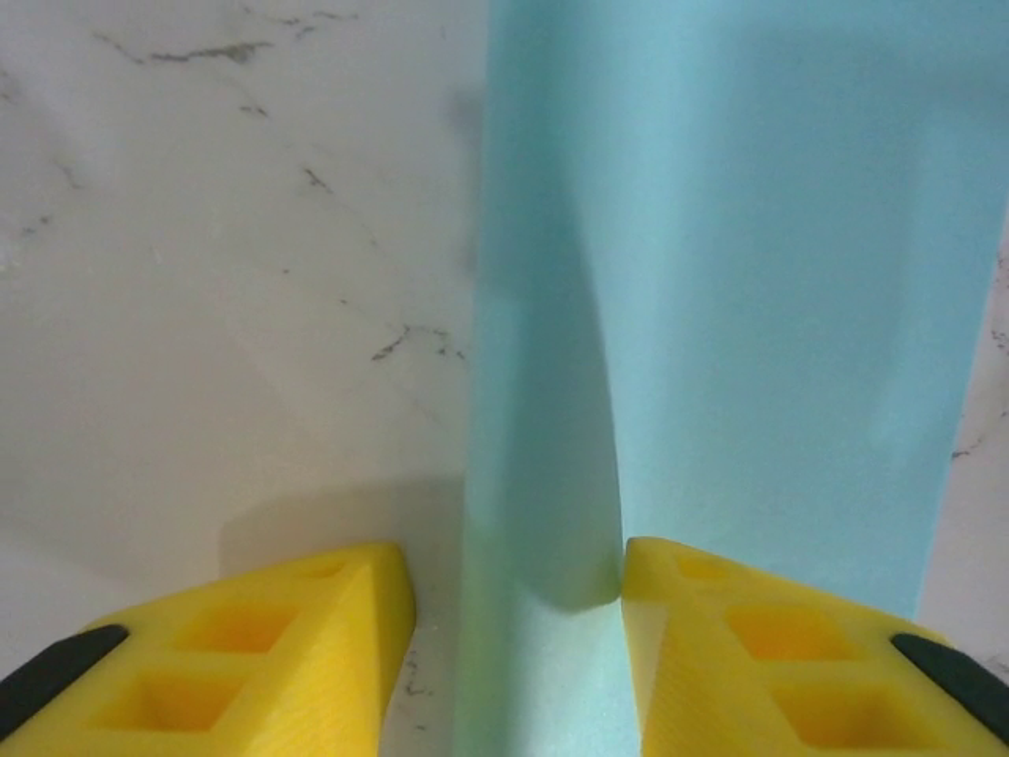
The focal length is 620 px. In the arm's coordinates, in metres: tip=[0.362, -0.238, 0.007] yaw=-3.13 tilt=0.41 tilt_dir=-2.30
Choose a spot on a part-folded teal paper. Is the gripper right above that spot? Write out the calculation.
Part-folded teal paper: at (744, 197)
Spot straight below the gripper: (508, 568)
Offset right in the image ≈ 0.034 m
Offset up in the image ≈ 0.056 m
Image right, in the arm's axes = (cos(yaw), sin(yaw)) = (cos(-3.13), sin(-3.13)) = (-1.000, -0.012)
Image up, in the arm's axes = (-sin(yaw), cos(yaw)) = (0.012, -1.000)
Move = offset right × image right + offset up × image up = 0.034 × (-1.000, -0.012) + 0.056 × (0.012, -1.000) = (-0.033, -0.056) m
Target = tip + move = (0.362, -0.238) + (-0.033, -0.056) = (0.329, -0.294) m
Length of the move = √((-0.033)² + (-0.056)²) = 0.065 m
Lined up (within 0.02 m)? 0.065 ≥ 0.02, so no
